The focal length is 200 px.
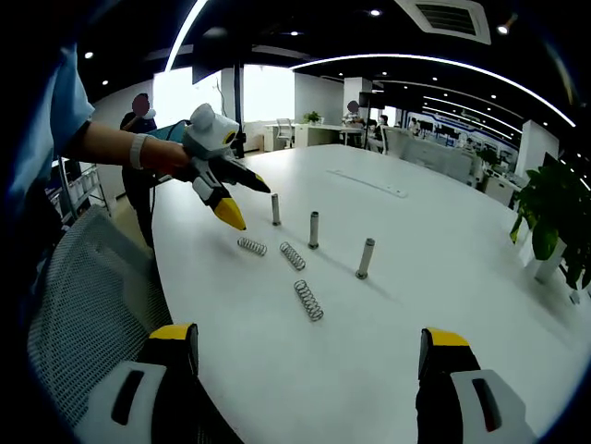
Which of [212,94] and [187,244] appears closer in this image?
[187,244]

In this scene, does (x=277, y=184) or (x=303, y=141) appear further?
(x=303, y=141)

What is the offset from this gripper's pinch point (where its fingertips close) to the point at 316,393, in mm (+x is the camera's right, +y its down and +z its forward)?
(7, 76, 6)

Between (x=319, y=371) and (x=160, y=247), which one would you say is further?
(x=160, y=247)

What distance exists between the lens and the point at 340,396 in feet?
0.419

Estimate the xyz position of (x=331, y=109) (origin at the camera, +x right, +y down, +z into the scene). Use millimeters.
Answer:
(829, -3679, 4844)

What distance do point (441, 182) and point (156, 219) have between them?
3.268ft

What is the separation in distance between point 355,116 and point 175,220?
4326 mm

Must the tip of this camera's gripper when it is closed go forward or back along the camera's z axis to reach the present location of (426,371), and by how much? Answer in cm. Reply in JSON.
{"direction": "back", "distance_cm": 6.7}

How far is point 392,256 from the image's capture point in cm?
28.4

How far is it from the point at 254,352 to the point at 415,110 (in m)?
3.263

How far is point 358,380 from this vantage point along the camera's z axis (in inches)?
5.48

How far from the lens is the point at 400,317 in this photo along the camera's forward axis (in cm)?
19.4

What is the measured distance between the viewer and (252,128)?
161.59 inches

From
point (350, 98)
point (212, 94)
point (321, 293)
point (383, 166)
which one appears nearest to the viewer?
point (321, 293)

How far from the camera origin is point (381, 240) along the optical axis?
12.61 inches

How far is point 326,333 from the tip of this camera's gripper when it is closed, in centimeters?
7.4

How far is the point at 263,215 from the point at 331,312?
24.9 cm

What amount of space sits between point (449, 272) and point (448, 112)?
6.431 m

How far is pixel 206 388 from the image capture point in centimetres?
12.5

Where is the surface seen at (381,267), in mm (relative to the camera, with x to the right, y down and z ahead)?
(113, 46, 265)

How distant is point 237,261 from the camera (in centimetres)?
27.4

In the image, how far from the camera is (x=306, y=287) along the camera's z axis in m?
0.227

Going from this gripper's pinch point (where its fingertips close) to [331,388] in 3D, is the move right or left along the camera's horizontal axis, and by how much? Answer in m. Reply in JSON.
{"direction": "right", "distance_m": 0.020}

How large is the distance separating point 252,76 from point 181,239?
4.921 metres

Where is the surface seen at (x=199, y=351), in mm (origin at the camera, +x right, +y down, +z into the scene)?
(-107, 119, 157)

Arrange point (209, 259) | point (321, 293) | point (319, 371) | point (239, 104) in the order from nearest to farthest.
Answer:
point (319, 371) → point (321, 293) → point (209, 259) → point (239, 104)
